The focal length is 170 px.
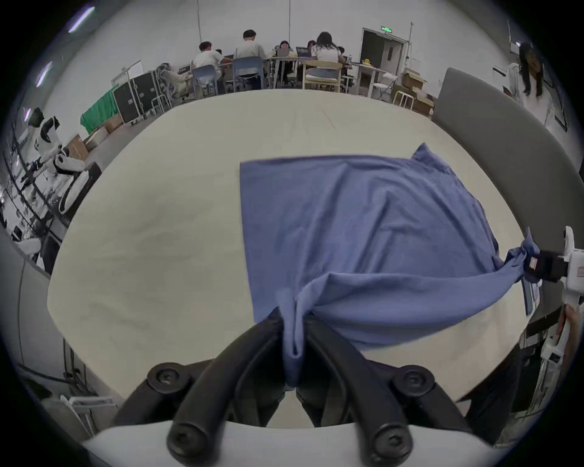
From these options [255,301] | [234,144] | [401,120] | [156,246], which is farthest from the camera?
[401,120]

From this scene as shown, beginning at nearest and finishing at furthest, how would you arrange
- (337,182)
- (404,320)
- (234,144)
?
(404,320)
(337,182)
(234,144)

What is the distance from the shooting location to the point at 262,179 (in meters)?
0.34

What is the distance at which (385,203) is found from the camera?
312 mm

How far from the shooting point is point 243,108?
0.64 meters

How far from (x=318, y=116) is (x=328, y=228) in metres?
0.53

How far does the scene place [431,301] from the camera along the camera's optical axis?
0.499 ft

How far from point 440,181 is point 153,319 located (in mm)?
734

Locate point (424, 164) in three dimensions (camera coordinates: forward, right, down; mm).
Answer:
(386, 390, -207)

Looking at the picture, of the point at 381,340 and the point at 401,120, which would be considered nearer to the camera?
the point at 381,340

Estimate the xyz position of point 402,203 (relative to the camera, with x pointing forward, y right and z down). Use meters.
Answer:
(0.318, 0.236, -0.066)

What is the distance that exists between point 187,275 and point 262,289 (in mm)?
123

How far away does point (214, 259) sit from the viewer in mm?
250

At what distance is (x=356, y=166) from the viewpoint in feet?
1.24

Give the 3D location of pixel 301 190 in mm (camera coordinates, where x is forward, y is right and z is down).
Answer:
(326, 17, -85)

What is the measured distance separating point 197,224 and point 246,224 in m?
0.10

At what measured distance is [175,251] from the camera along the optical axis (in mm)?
255

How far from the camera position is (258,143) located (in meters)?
0.43

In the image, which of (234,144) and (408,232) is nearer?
(408,232)

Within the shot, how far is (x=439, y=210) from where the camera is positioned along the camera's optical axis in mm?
315

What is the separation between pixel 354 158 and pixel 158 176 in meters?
0.54

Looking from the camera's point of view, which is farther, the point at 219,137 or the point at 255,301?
the point at 219,137

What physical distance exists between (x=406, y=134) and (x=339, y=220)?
24.43 inches
